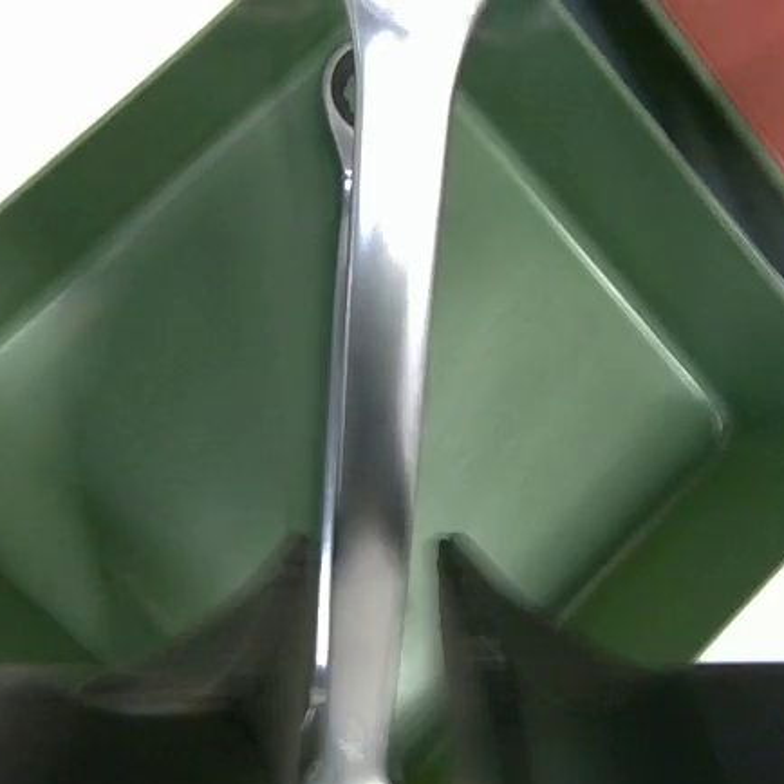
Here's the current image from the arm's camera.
Is the part of the green drawer at [71, 380] lost if only the right half of the frame is kept?

Yes

Would a gripper starting at the left edge of the image have more or less risk of hitting the green drawer at [71, 380] than one at the right edge?

More

